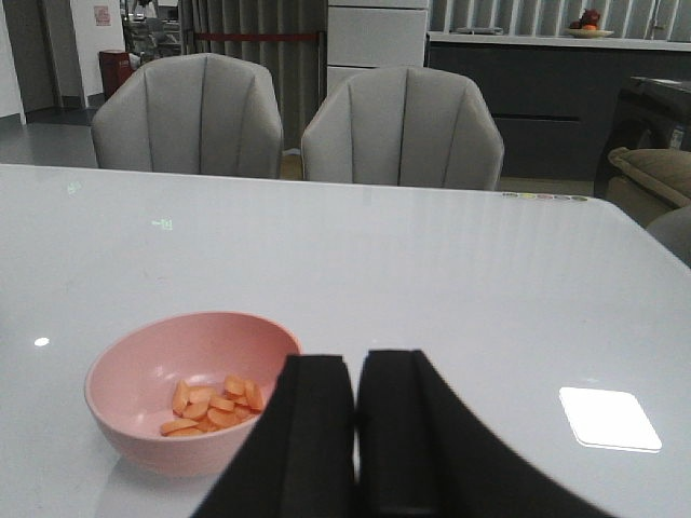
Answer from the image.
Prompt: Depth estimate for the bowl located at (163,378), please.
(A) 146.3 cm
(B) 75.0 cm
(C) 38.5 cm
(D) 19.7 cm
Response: C

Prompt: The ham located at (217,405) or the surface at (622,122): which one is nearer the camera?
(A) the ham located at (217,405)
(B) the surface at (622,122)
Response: A

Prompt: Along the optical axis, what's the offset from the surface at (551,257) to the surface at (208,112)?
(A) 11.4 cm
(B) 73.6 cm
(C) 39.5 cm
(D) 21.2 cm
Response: B

